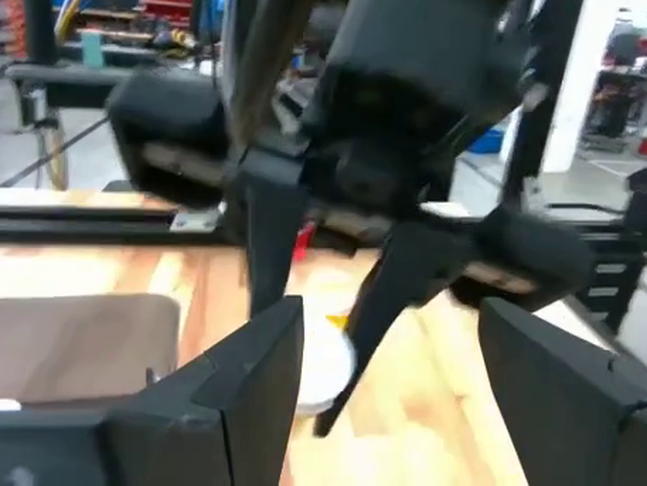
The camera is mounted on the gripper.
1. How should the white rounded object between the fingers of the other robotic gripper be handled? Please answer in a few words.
Grip it gently and steadily.
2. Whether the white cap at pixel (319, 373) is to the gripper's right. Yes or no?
no
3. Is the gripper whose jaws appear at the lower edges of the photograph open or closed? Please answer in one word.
Open
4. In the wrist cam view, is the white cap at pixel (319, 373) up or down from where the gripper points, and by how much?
down 2.9 cm
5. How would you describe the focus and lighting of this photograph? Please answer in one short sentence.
The photograph is brightly lit but noticeably blurry in places.
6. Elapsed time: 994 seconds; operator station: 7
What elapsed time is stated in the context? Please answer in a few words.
994 seconds
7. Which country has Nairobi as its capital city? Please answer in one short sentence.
Nairobi is the capital city of Kenya.
